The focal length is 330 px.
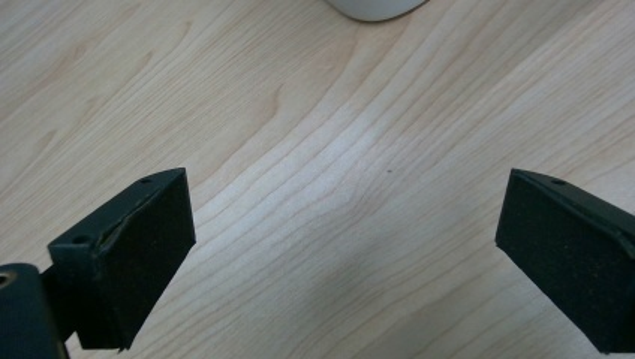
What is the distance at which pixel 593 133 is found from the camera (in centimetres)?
11.9

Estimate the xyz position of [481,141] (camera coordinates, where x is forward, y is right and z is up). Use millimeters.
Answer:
(131, 66, 16)

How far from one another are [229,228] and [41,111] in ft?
0.618

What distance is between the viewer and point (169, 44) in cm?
21.4

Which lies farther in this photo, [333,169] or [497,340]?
[333,169]

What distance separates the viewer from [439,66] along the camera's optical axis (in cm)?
14.8

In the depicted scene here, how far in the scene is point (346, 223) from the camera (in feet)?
0.443

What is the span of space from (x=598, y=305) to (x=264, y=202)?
11.8 centimetres

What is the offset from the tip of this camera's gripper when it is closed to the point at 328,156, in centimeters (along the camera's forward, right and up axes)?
(3.7, -0.5, 1.3)

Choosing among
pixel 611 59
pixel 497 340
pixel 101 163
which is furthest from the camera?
pixel 101 163

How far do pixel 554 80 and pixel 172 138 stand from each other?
0.185m

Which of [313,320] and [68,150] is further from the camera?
[68,150]

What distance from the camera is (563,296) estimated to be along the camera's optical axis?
0.231 feet

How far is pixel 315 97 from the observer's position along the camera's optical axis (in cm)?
16.3

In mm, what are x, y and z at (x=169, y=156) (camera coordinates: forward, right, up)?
(177, -81, 13)

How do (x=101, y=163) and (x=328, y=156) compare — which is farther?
(x=101, y=163)

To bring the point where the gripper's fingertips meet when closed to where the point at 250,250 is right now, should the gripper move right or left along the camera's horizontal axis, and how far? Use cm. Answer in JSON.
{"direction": "left", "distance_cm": 3.9}

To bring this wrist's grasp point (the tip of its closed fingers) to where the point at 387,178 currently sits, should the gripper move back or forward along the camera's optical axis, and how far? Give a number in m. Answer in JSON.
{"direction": "forward", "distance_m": 0.025}

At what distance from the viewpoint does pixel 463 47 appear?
14.8 cm

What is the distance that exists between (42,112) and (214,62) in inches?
5.49

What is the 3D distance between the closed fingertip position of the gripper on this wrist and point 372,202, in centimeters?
2.8

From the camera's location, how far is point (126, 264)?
6.3cm

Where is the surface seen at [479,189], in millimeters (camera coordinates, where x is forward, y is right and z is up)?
(124, 62, -4)

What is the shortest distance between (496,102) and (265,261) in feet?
0.386

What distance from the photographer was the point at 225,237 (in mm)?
149

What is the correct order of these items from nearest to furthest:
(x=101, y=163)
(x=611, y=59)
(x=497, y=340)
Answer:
1. (x=497, y=340)
2. (x=611, y=59)
3. (x=101, y=163)

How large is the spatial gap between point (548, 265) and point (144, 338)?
0.156 m
